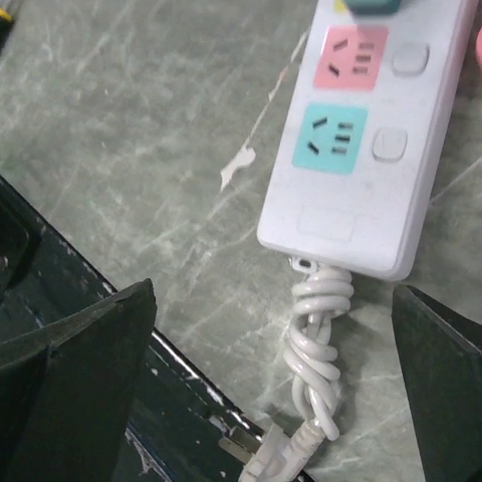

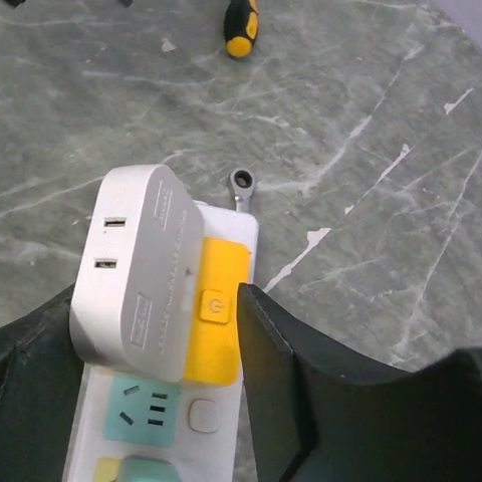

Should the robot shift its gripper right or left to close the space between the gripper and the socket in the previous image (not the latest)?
right

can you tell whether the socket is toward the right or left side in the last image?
left

